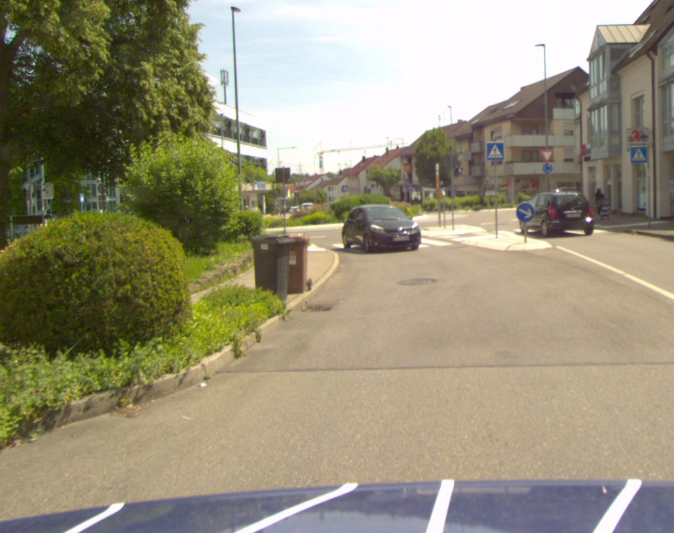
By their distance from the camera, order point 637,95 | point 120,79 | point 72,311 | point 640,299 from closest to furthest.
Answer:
point 72,311 < point 640,299 < point 120,79 < point 637,95

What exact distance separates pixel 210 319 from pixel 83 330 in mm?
2051

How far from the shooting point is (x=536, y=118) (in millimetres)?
53616

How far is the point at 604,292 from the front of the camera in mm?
8027

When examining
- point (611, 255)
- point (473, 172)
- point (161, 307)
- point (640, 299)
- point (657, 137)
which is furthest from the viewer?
point (473, 172)

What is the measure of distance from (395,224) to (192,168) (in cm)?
646

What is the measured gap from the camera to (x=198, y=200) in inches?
487

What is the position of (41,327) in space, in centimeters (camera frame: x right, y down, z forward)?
(-218, 42, 488)

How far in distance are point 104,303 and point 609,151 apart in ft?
89.4

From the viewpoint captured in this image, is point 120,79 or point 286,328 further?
point 120,79

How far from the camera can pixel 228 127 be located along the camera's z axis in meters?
69.3

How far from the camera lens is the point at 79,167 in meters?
18.1

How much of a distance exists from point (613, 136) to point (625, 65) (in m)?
3.68

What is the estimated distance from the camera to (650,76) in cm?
2161

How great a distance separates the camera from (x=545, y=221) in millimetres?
18106

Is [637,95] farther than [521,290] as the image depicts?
Yes

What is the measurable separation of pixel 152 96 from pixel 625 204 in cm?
2226

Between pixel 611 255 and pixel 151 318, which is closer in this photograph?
pixel 151 318

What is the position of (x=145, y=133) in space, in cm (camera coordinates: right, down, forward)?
(-506, -375, 1634)

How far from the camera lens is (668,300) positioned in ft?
23.2

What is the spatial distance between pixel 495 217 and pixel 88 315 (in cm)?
2878

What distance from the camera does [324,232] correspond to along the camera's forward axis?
3041 cm

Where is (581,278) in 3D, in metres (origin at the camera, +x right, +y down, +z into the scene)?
(4.46, 0.24, 9.42)
